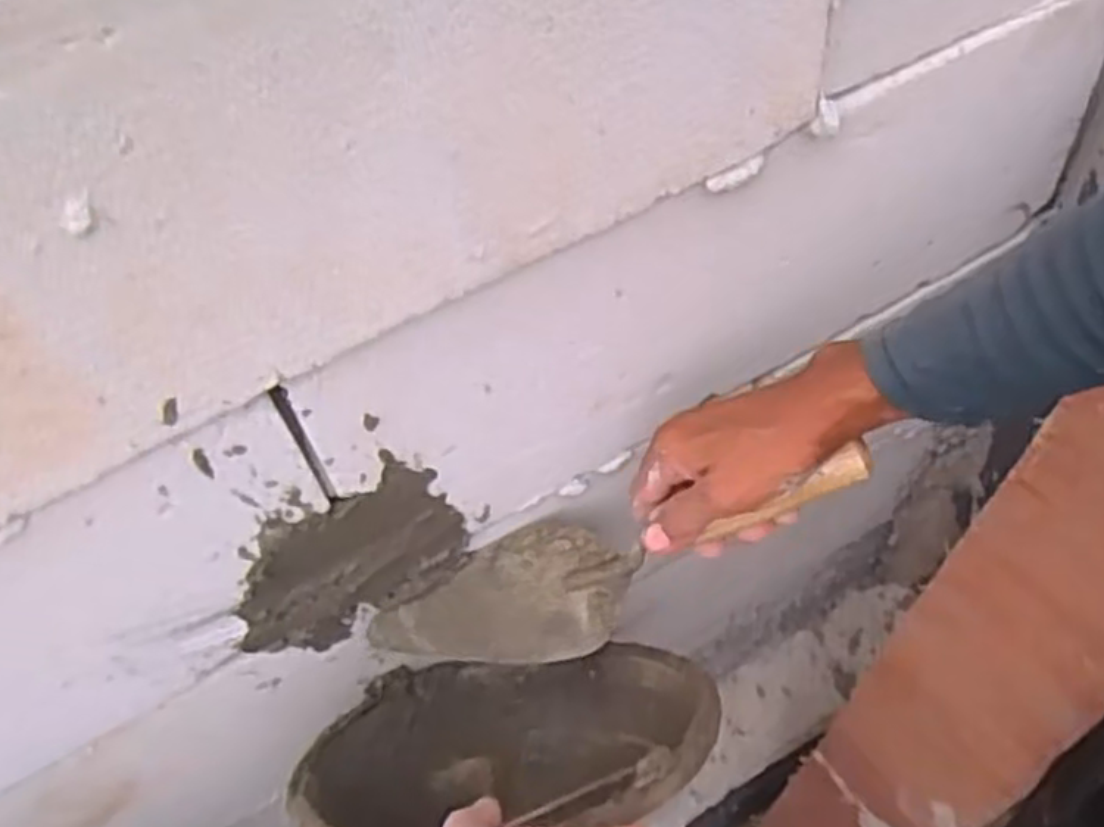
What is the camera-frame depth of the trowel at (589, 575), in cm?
60.1
